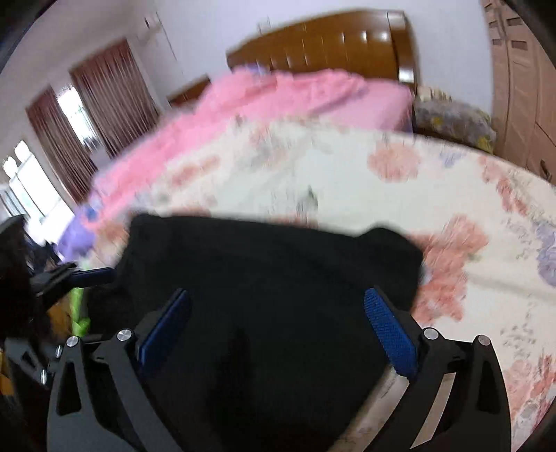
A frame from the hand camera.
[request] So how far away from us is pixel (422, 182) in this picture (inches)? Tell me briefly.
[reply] 9 in, roughly.
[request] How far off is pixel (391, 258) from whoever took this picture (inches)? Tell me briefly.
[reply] The depth is 6 in.
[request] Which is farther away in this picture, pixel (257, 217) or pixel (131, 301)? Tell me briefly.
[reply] Pixel (257, 217), by depth.
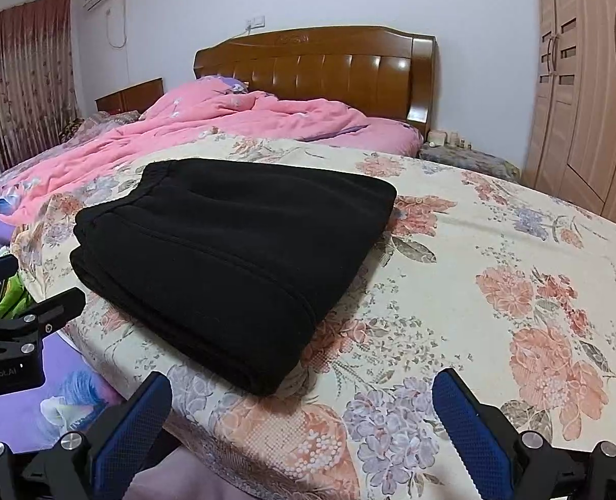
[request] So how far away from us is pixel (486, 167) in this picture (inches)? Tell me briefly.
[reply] 54 in, roughly.
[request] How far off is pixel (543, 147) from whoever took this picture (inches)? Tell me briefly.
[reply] The depth is 44 in.
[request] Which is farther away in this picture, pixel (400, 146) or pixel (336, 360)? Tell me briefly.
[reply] Pixel (400, 146), by depth.
